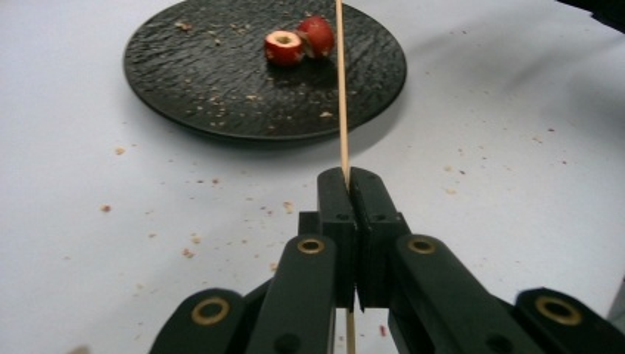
the red cored fruit at x=283, y=42 est. width ... 2.8cm.
the round black plate at x=201, y=74 range from camera ... 23.3cm.
